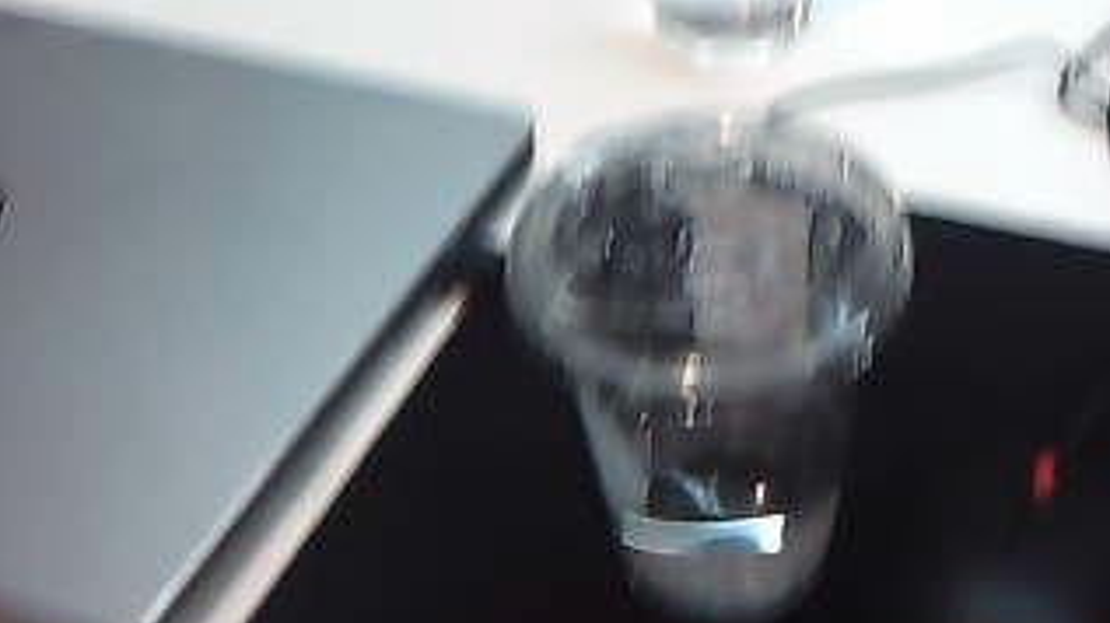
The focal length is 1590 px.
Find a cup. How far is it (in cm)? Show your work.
Pixel: (709, 267)
Edge pixels: (620, 550), (755, 119)
Size in the image = √((755 − 620)² + (550 − 119)²) = 452 px
Real size ≈ 11.6 cm
Depth = focal length × real size ÷ size in the image = 1590 × 11.6 ÷ 452 = 40.8 cm
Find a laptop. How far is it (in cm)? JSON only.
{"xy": [22, 285], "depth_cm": 50.3}
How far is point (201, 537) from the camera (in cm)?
42.4
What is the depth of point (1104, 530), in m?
0.42
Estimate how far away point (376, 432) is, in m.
0.47
